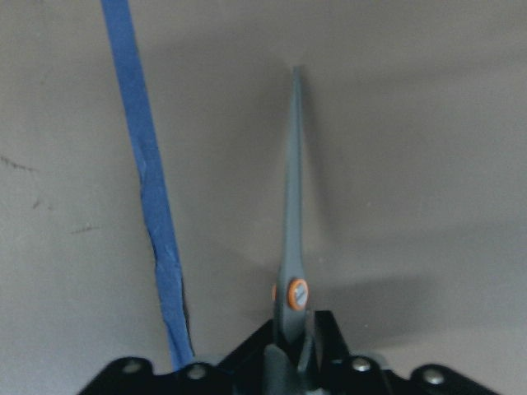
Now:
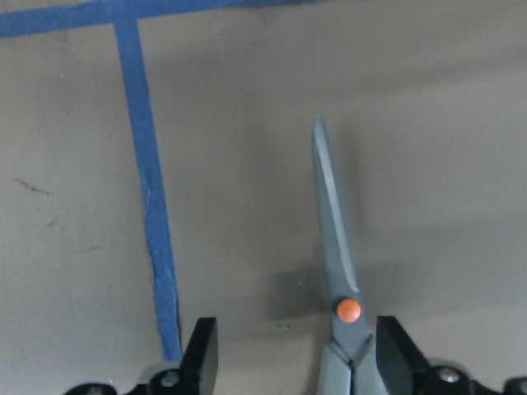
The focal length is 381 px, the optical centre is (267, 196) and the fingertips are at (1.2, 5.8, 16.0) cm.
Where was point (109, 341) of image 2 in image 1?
[109, 333]
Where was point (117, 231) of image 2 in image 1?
[111, 209]
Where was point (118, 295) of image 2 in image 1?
[116, 281]
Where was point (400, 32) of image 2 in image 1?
out of view
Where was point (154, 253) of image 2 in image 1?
[154, 233]
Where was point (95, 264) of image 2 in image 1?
[89, 247]
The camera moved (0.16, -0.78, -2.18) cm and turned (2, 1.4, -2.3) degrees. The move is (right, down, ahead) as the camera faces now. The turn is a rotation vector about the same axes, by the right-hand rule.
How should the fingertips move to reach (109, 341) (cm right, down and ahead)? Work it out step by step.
Same point in image 1: (109, 333)
Lens distortion: small
With the camera's turn undone = (109, 333) rotated by (-2, -1.4, 2.3) degrees = (90, 343)
Disparity in x = 90 − 109 = -19 px
Pixels from centre = 90 − 267 = -177 px
Depth = (focal length × move right − pixels from centre × move ahead) ÷ disparity = (381 × 0.16 − (-177) × (-2.18)) ÷ (-19) = (60.96 − 385.86) ÷ (-19) = -324.9 ÷ (-19) = 17.1 cm
Right of the camera = (x − centre x) × depth ÷ focal length = (109 − 267) × 17.1 ÷ 381 = -7.1 cm
Down from the camera = (y − centre y) × depth ÷ focal length = (341 − 196) × 17.1 ÷ 381 = 6.5 cm
From the fingertips = (right, down, depth) − fingertips = (-7.1, 6.5, 17.1) − (1.2, 5.8, 16.0) = (-8.3, 0.7, 1.1) cm
Between the fingers? no
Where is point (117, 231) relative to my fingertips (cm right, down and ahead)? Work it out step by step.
Same point in image 1: (111, 209)
Lens distortion: small
With the camera's turn undone = (111, 209) rotated by (-2, -1.4, 2.3) degrees = (99, 216)
Disparity in x = 99 − 117 = -18 px
Pixels from centre = 99 − 267 = -168 px
Depth = (focal length × move right − pixels from centre × move ahead) ÷ disparity = (381 × 0.16 − (-168) × (-2.18)) ÷ (-18) = (60.96 − 366.24) ÷ (-18) = -305.28 ÷ (-18) = 17.0 cm
Right of the camera = (x − centre x) × depth ÷ focal length = (117 − 267) × 17.0 ÷ 381 = -6.7 cm
Down from the camera = (y − centre y) × depth ÷ focal length = (231 − 196) × 17.0 ÷ 381 = 1.6 cm
From the fingertips = (right, down, depth) − fingertips = (-6.7, 1.6, 17.0) − (1.2, 5.8, 16.0) = (-7.9, -4.2, 1.0) cm
Between the fingers? no
